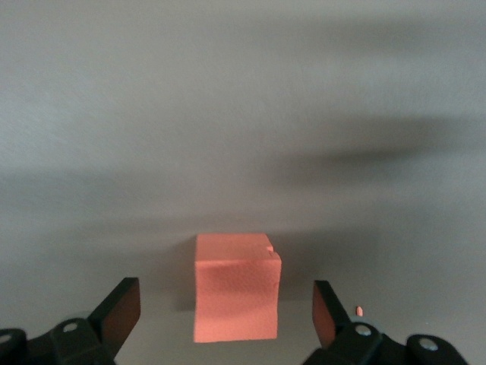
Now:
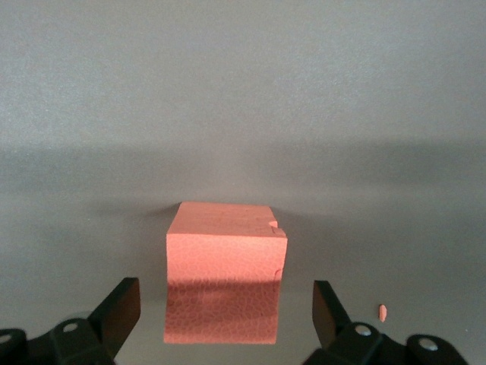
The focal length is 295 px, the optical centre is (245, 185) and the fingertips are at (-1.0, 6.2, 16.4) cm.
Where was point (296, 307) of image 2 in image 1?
[290, 312]
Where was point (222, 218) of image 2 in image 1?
[231, 246]
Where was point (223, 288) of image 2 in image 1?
[237, 299]
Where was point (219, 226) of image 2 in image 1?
[231, 253]
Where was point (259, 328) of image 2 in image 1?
[264, 328]
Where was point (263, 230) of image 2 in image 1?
[263, 253]
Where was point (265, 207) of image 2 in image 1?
[262, 235]
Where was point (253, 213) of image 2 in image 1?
[253, 240]
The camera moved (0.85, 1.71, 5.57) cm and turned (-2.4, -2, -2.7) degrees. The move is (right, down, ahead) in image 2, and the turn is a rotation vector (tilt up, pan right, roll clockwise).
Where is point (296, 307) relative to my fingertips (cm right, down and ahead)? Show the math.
Match in image 1: (290, 312)
Lens distortion: small
With the camera's turn undone = (290, 312) rotated by (2.4, 2, 2.7) degrees = (294, 300)
Disparity in y = 300 − 307 = -7 px, too small to triangulate
Estimated depth ≈ 21.4 cm
Right of the camera = (x − centre x) × depth / focal length = (296 − 245) × 21.4 / 295 = 3.7 cm
Down from the camera = (y − centre y) × depth / focal length = (307 − 185) × 21.4 / 295 = 8.9 cm
Offset = (right, down, depth) − fingertips = (3.7, 8.9, 21.4) − (-1.0, 6.2, 16.4) = (4.7, 2.7, 5.0) cm
Would closing now pinch that exact spot? no
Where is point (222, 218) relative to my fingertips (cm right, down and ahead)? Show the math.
Match in image 1: (231, 246)
Lens distortion: small
With the camera's turn undone = (231, 246) rotated by (2.4, 2, 2.7) degrees = (239, 233)
Disparity in x = 239 − 222 = 17 px
Pixels from centre = 239 − 245 = -6 px
Depth = (focal length × move right − pixels from centre × move ahead) / disparity = (295 × 0.85 − (-6) × 5.57) / 17 = (250.75 − (-33.42)) / 17 = 284.17 / 17 = 16.7 cm
Right of the camera = (x − centre x) × depth / focal length = (222 − 245) × 16.7 / 295 = -1.3 cm
Down from the camera = (y − centre y) × depth / focal length = (218 − 185) × 16.7 / 295 = 1.9 cm
Offset = (right, down, depth) − fingertips = (-1.3, 1.9, 16.7) − (-1.0, 6.2, 16.4) = (-0.3, -4.3, 0.3) cm
Would closing now pinch that exact spot? no
